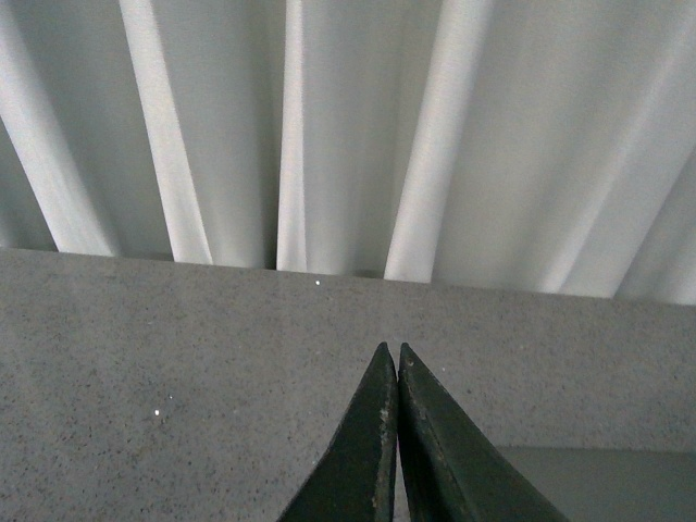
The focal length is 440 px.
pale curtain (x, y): <349, 121>
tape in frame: no
